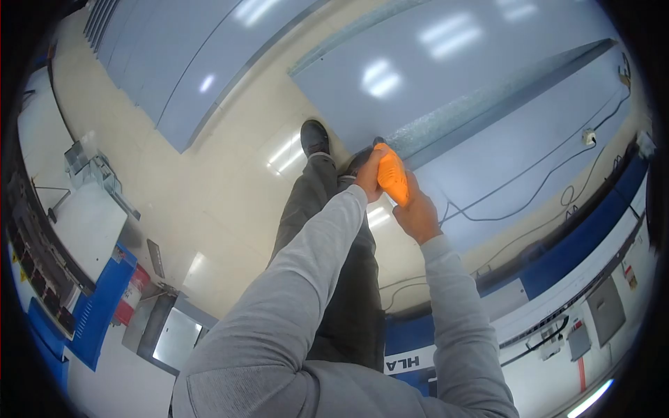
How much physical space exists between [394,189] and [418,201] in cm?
5.8

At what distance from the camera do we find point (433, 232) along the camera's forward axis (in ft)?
1.313

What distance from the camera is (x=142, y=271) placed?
1.841 meters

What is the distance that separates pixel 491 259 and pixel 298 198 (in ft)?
4.814

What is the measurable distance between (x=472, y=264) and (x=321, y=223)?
1403 millimetres

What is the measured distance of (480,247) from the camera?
1.201 metres

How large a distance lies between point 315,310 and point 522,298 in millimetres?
1631

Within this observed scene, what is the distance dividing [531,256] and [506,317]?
0.665 m

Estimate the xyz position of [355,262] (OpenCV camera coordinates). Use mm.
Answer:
(49, 158, 553)

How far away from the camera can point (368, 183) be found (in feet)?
1.618

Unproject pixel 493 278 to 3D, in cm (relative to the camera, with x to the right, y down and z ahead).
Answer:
(132.8, 64.5, 137.7)

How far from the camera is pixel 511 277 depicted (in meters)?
1.318

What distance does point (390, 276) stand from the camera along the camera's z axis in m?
1.538

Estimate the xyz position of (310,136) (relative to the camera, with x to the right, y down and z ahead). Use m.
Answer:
(-0.102, -0.261, 0.820)

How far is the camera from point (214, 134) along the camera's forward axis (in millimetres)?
849

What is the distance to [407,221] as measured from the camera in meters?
0.429

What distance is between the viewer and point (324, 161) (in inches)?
31.34
